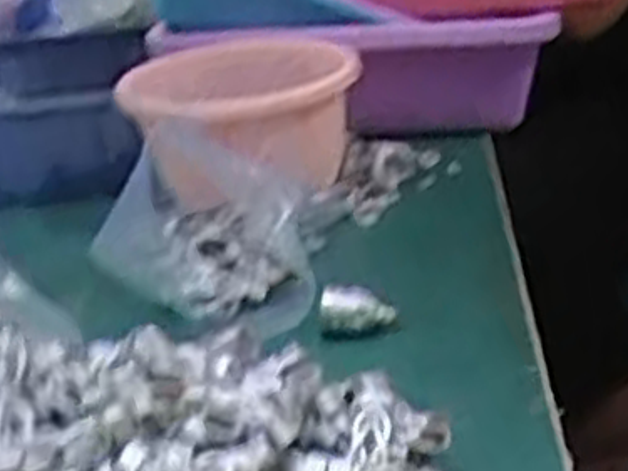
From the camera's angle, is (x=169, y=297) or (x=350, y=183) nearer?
(x=169, y=297)

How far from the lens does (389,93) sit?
0.77 metres

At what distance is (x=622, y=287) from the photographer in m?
1.17

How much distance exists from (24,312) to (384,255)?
0.20m

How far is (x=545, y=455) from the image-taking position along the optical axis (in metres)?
0.46

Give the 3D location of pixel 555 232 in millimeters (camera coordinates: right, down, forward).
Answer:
(226, -3, 1065)

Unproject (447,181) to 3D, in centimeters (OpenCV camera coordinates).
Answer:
(8.7, -3.5, 75.0)

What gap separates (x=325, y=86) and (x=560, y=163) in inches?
16.38

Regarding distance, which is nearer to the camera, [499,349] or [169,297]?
[499,349]

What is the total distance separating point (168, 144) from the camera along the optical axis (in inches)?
24.85

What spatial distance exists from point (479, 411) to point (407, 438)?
0.05 m

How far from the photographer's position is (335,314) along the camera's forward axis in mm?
567

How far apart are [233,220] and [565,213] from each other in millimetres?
469

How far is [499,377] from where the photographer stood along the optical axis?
516 millimetres

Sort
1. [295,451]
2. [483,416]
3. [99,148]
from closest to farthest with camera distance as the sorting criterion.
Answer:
1. [295,451]
2. [483,416]
3. [99,148]

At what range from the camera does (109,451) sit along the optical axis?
0.40 metres

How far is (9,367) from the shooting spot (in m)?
0.46

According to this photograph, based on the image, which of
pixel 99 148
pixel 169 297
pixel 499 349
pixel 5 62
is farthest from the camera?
pixel 5 62

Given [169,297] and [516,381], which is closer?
[516,381]

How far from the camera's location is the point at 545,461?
0.45 m

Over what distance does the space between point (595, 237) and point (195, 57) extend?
1.606 ft

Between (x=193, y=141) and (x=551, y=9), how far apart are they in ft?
0.91

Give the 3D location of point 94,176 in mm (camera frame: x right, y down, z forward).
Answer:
(-150, -40, 822)
